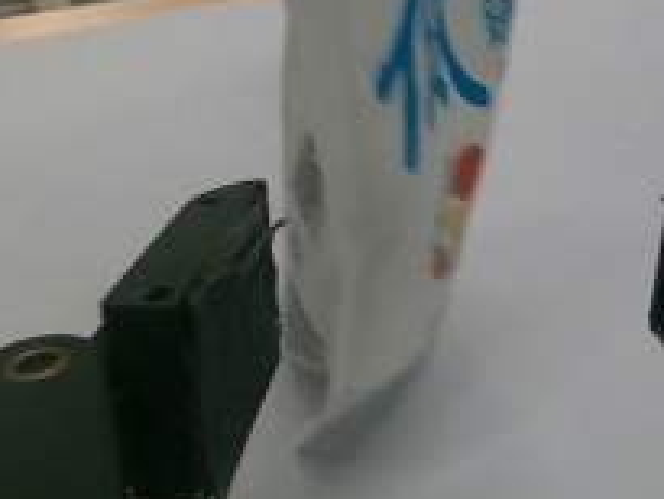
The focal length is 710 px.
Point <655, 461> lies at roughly 192 mm from the camera.
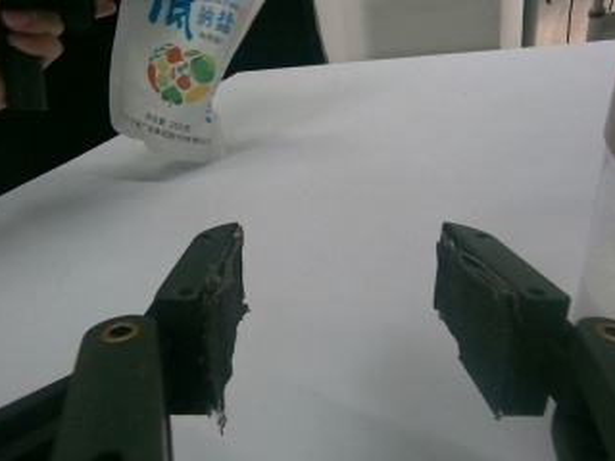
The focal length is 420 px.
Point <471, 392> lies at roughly 134 mm from the camera.
